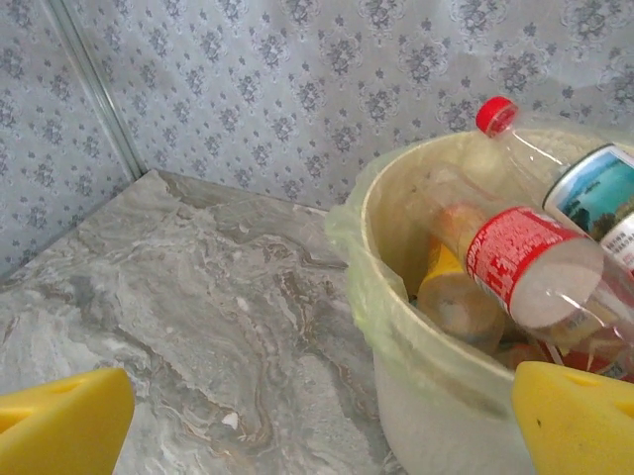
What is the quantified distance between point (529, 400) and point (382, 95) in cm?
52.9

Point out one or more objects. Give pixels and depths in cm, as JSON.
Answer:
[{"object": "red-labelled bottle", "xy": [517, 259], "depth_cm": 21.8}, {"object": "orange-yellow bottle", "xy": [456, 293], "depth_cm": 28.9}]

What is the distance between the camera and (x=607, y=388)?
0.07 metres

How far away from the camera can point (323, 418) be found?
46.9cm

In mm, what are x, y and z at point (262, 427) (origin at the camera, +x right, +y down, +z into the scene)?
(-68, 230, 466)

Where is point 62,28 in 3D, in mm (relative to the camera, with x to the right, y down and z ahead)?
(-474, -390, 711)

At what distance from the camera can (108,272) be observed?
0.68 meters

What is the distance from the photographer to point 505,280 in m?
0.22

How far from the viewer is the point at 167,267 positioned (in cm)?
67.6

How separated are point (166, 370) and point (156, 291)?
0.16 m

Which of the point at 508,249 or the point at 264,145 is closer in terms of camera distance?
the point at 508,249

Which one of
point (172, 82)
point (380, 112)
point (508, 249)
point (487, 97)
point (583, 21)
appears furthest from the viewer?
point (172, 82)

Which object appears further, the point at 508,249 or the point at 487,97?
the point at 487,97

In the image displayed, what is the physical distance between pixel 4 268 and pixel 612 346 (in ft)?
3.05

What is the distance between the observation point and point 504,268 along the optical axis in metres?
0.22

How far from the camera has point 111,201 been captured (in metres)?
0.84

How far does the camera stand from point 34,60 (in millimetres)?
691

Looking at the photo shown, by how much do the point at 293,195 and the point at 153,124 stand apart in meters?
0.35
